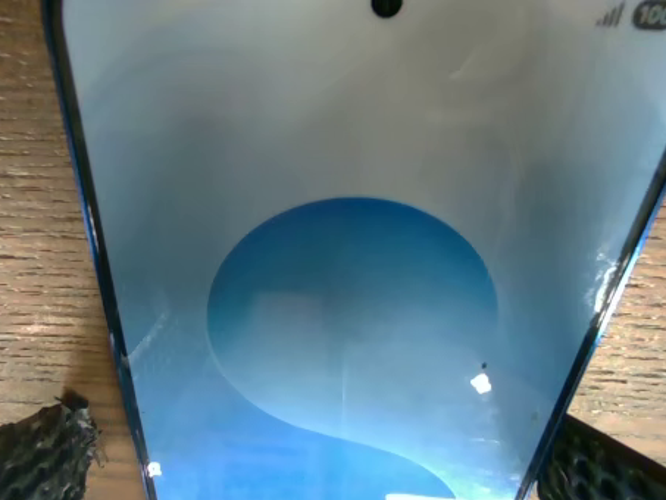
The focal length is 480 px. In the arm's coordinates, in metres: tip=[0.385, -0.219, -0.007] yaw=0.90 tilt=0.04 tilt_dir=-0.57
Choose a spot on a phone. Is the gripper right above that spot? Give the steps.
Phone: pixel (372, 168)
Where the gripper would land: (315, 434)
Error right in the picture ≈ 0.007 m
Error up in the picture ≈ 0.057 m
Picture right, in the arm's axes = (cos(yaw), sin(yaw)) = (cos(0.90), sin(0.90)) = (0.622, 0.783)
Picture up, in the arm's axes = (-sin(yaw), cos(yaw)) = (-0.783, 0.622)
Move = error right × picture right + error up × picture up = 0.007 × (0.622, 0.783) + 0.057 × (-0.783, 0.622) = (-0.040, 0.041) m
Target = tip + move = (0.385, -0.219) + (-0.040, 0.041) = (0.345, -0.178) m
Distance to move = √((-0.040)² + 0.041²) = 0.057 m
Lined up (within 0.02 m)? 0.057 ≥ 0.02, so no
